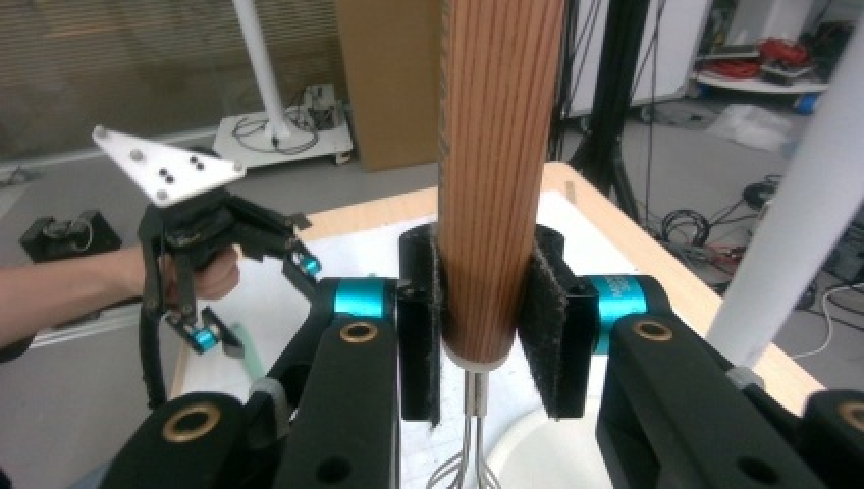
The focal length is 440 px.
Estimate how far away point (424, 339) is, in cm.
8.0
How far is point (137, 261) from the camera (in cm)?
40.1
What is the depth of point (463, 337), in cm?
9.4
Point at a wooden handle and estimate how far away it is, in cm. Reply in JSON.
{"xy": [502, 33], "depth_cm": 6.6}
